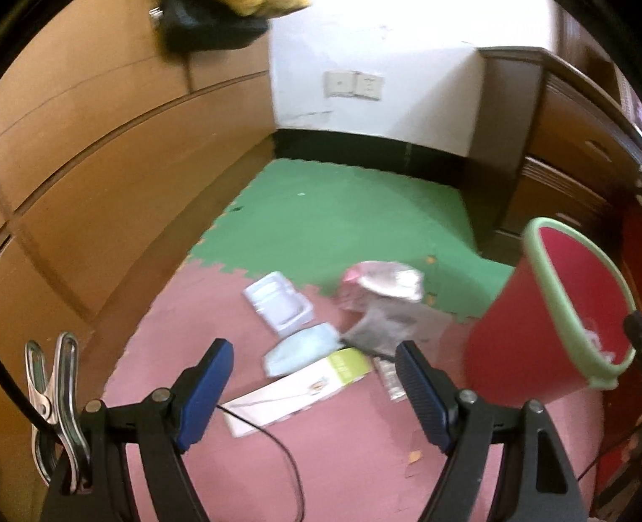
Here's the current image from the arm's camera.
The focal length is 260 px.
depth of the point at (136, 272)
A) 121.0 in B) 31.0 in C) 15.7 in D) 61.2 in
C) 15.7 in
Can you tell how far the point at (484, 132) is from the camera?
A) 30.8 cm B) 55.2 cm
B) 55.2 cm
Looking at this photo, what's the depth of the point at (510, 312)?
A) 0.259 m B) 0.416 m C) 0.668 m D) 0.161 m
A) 0.259 m
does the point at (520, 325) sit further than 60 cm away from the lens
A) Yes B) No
B) No
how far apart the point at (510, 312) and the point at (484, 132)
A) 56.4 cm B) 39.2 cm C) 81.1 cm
A) 56.4 cm
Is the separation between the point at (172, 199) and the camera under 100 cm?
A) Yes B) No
A) Yes
